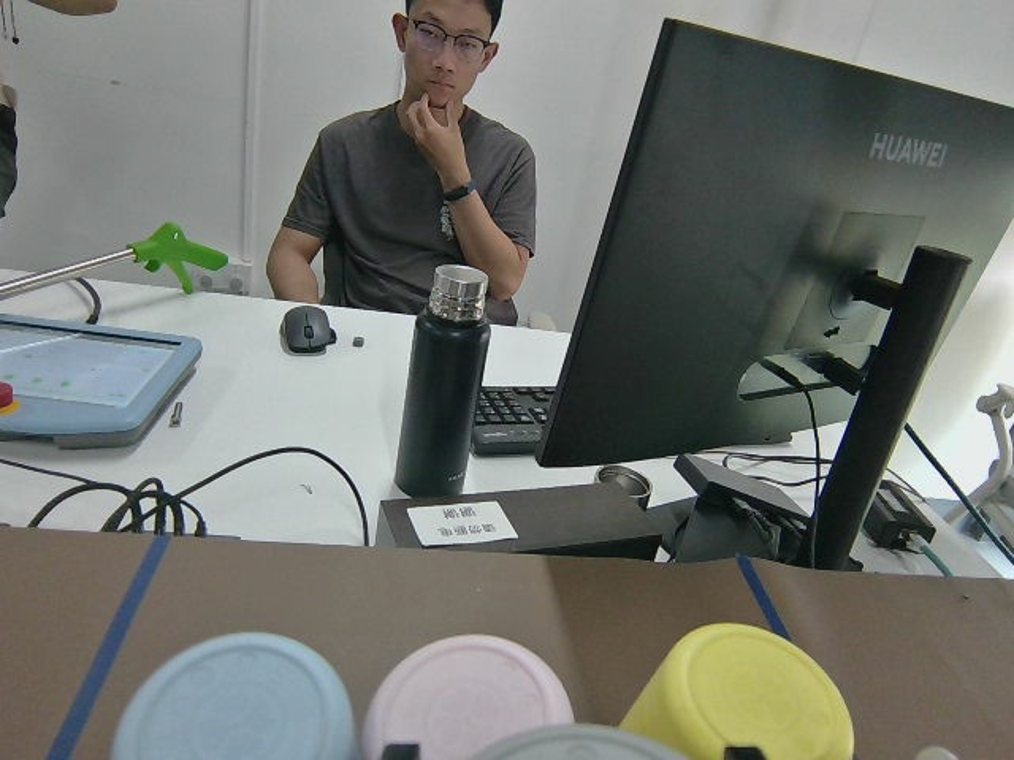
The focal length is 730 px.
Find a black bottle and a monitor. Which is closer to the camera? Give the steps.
Black bottle: pixel (452, 328), depth ~ 65.0 cm
Monitor: pixel (786, 174), depth ~ 50.9 cm
Depths: 50.9 < 65.0
Closer to the camera: monitor
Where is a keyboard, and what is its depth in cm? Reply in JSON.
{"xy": [509, 412], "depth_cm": 87.5}
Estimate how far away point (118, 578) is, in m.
0.426
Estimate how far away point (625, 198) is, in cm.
45.5
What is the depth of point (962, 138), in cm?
60.2
